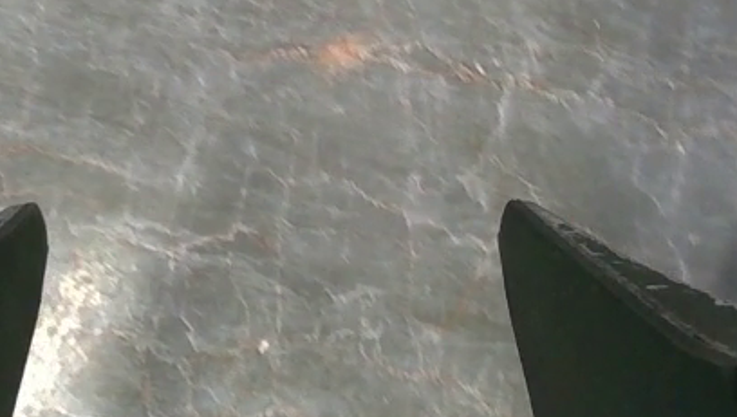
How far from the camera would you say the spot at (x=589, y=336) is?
11.2 cm

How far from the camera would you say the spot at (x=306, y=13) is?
27.6 cm

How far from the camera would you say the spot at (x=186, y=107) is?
26.2 cm

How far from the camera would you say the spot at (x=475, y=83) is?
28.6 cm

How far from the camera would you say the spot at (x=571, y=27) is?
29.8 cm

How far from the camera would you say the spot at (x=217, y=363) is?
25.3 cm

